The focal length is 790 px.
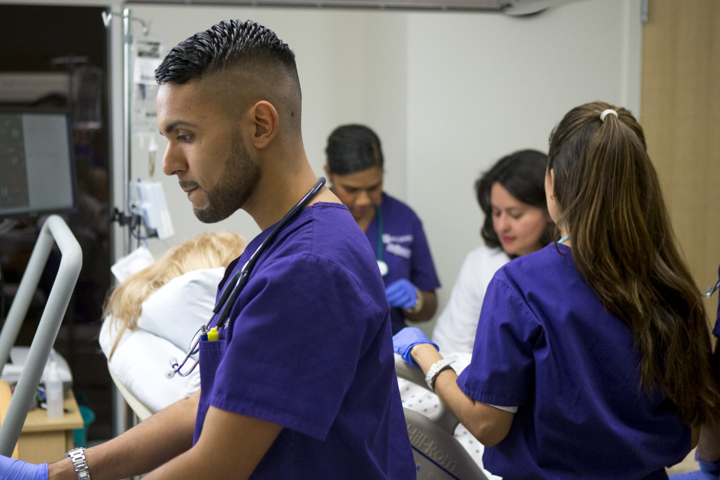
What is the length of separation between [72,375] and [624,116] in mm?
3061

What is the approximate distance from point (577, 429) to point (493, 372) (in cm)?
17

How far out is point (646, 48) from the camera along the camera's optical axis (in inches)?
123

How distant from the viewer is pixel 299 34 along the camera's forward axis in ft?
12.3

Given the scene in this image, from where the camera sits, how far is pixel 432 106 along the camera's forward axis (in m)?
3.40

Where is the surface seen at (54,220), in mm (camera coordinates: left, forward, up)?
(639, 1624, 40)

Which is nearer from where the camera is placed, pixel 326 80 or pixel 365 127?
pixel 365 127

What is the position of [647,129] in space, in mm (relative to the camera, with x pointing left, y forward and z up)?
(-1129, 3149, 432)

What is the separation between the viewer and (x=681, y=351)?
1.39 m

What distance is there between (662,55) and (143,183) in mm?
2038

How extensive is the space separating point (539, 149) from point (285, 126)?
2.40 m

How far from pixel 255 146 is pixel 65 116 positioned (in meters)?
1.89

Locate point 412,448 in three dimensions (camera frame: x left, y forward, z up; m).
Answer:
(-0.11, 1.61, -0.43)

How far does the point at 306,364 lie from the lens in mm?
945

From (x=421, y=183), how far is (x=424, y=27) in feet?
2.16

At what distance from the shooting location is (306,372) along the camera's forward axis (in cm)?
94

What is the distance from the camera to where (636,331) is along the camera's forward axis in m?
1.36

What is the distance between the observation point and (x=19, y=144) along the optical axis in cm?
249

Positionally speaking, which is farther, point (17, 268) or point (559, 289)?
point (17, 268)

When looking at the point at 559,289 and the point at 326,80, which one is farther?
the point at 326,80

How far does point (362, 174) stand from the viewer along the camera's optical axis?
3.04 meters

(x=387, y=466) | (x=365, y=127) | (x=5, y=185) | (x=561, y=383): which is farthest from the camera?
(x=365, y=127)

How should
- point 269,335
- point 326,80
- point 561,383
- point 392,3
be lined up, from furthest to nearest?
point 326,80 → point 392,3 → point 561,383 → point 269,335
